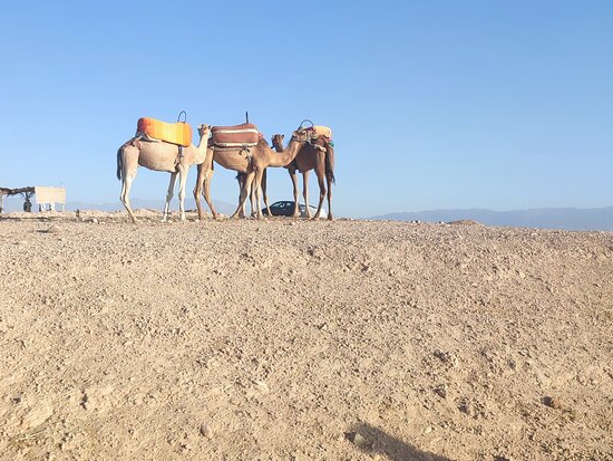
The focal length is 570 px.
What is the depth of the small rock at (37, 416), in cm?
553.5
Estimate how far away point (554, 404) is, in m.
6.395
